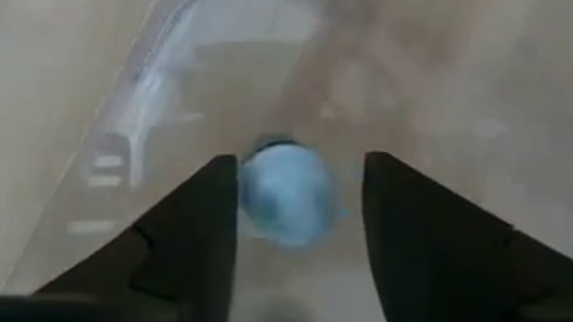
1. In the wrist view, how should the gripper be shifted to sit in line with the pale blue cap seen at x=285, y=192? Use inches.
Right: 0.0 in and down: 0.2 in
